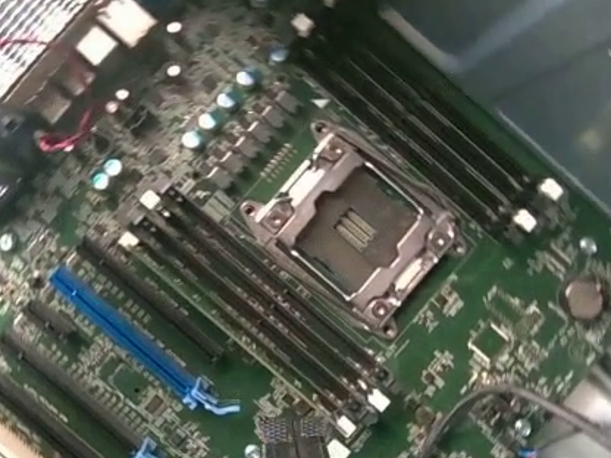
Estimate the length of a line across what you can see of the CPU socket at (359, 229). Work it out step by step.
Physical span: about 8.5 cm
Endpoints: (291, 177), (422, 278)
Apparent span = sqrt((422 - 291)^2 + (278 - 177)^2) = 165 px
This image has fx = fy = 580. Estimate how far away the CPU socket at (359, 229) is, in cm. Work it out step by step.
Depth = focal length * physical span / apparent span = 580 * 8.5 / 165 = 29.9 cm
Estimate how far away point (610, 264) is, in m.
0.31
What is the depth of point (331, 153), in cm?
29.6
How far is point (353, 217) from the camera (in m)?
0.30
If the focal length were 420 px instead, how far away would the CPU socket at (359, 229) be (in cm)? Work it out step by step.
Depth = focal length * physical span / apparent span = 420 * 8.5 / 165 = 21.6 cm
